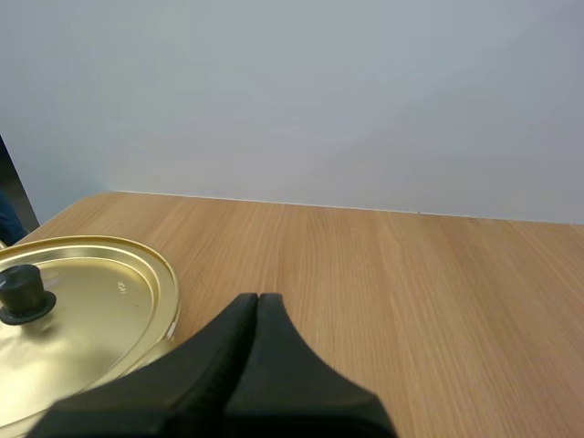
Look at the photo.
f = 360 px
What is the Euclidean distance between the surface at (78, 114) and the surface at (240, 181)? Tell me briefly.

I get 234 mm.

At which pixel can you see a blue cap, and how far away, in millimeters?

This image doesn't seem to have a blue cap in it.

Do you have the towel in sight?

no

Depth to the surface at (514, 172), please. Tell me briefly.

About 459 mm from the camera.

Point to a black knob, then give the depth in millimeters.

(22, 294), 203 mm

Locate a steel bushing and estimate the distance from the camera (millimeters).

I don't see the steel bushing anywhere in the frame.

